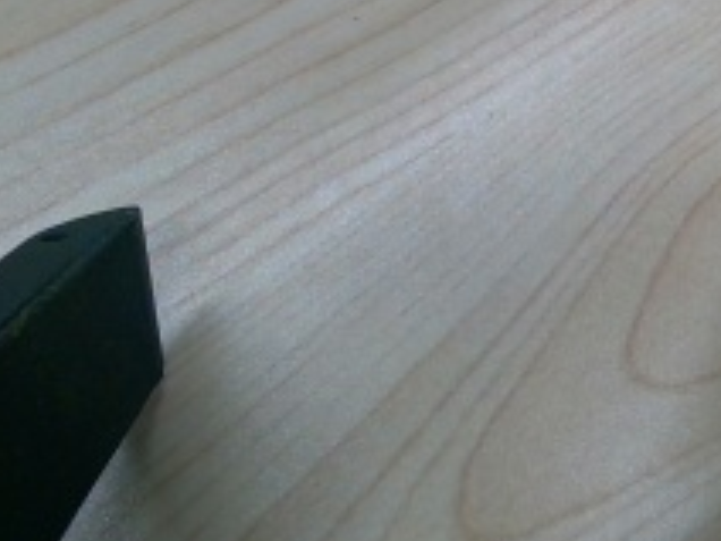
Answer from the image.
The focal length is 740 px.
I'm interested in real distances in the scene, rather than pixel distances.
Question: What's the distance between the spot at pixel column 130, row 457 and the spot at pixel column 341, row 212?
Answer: Approx. 46mm.

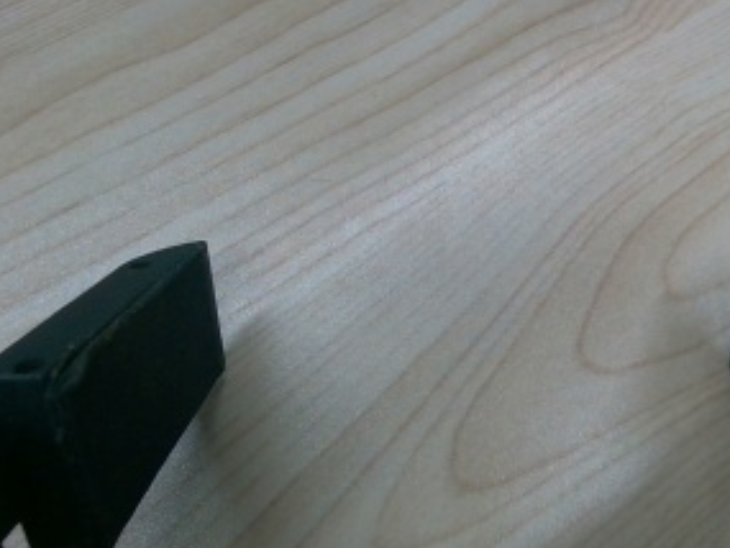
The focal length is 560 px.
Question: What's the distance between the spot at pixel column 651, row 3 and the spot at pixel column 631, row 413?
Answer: Approx. 112mm.

